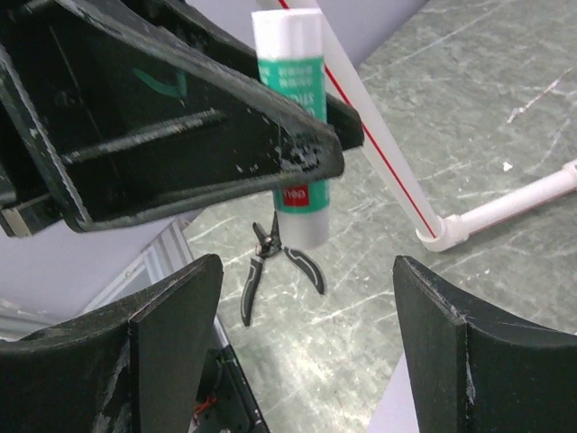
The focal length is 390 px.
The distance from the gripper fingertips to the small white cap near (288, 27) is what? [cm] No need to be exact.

approx. 8 cm

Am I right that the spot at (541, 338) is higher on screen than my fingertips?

no

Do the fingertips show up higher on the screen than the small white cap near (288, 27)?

no

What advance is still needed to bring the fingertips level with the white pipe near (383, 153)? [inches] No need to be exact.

approx. 5 in

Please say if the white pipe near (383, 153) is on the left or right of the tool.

right

